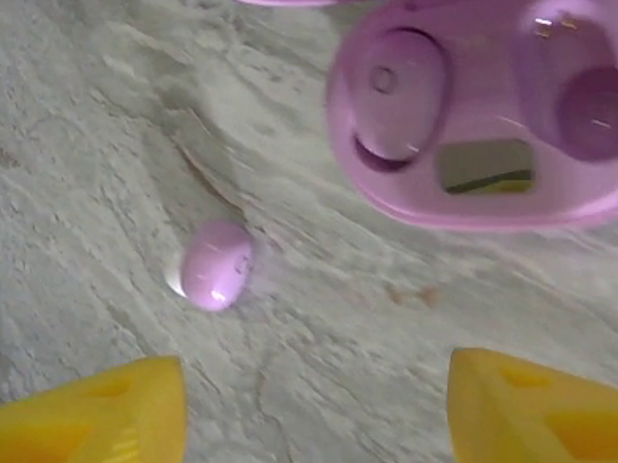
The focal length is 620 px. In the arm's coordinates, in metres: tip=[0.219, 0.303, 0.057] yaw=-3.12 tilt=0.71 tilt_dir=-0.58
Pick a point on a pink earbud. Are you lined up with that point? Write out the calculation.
Pink earbud: pixel (211, 264)
Spot straight below the gripper: (430, 309)
Error right in the picture ≈ -0.047 m
Error up in the picture ≈ 0.007 m
Picture right, in the arm's axes = (cos(yaw), sin(yaw)) = (cos(-3.12), sin(-3.12)) = (-1.000, -0.022)
Picture up, in the arm's axes = (-sin(yaw), cos(yaw)) = (0.022, -1.000)
Move = error right * picture right + error up * picture up = -0.047 * (-1.000, -0.022) + 0.007 * (0.022, -1.000) = (0.047, -0.006) m
Goal = tip + move = (0.219, 0.303) + (0.047, -0.006) = (0.266, 0.297) m
Distance to move = sqrt(0.047^2 + (-0.006)^2) = 0.047 m
Lined up (within 0.02 m)? 0.047 >= 0.02, so no
